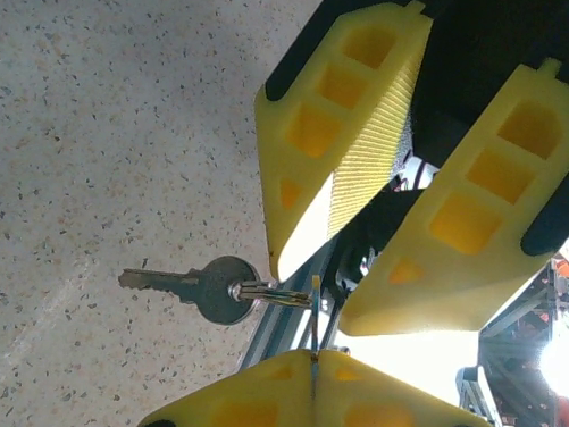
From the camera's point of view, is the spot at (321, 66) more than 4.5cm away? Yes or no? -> yes
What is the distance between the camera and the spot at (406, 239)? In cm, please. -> Depth: 8.3cm.
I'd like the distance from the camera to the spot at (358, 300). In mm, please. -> 83mm or so.
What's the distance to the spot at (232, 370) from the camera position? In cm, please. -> 27.8cm, roughly.
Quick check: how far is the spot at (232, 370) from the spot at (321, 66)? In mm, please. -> Around 227mm, point to point.
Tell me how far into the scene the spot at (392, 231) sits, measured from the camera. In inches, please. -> Estimated at 16.2in.
